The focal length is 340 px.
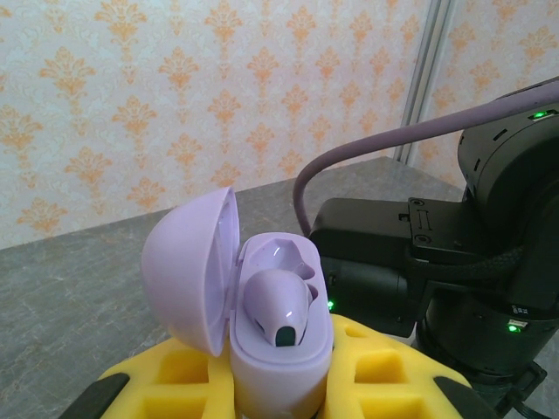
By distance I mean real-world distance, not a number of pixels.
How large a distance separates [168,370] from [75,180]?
493 millimetres

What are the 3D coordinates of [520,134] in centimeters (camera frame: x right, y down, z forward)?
(9.5, -2.9, 13.2)

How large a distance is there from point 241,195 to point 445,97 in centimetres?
51.3

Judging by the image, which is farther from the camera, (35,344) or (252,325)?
(35,344)

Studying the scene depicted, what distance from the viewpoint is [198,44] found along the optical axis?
49.6cm

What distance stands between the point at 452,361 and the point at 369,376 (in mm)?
149

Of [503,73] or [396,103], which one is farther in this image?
[396,103]

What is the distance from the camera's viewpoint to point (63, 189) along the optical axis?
47.9 cm

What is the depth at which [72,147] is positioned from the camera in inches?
18.24

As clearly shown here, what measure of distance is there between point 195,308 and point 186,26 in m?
0.508

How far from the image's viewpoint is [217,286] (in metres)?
0.072

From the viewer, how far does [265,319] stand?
0.215ft

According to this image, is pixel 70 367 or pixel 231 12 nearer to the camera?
pixel 70 367

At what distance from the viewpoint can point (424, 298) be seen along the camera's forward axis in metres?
0.164

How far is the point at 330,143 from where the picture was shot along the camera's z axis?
0.738 m

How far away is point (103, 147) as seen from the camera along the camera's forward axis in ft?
1.591

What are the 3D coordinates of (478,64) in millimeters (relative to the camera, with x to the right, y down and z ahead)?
(413, -297, 692)

